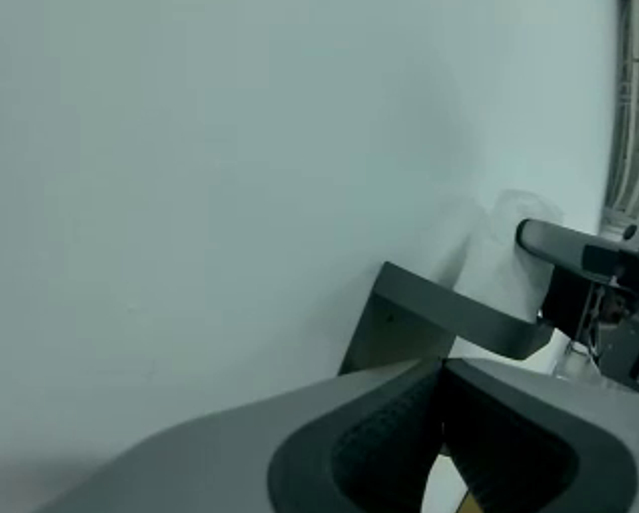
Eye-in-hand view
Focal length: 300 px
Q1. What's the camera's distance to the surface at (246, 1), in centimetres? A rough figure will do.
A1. around 9 centimetres

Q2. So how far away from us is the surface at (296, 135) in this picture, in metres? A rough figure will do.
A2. around 0.12 metres

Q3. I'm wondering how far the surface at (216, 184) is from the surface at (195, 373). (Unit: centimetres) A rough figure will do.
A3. around 8 centimetres

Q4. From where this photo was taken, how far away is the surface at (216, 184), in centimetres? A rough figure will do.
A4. around 11 centimetres

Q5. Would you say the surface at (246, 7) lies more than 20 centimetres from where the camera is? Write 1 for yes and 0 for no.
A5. 0

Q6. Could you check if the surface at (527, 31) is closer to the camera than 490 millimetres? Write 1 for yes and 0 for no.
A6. 1

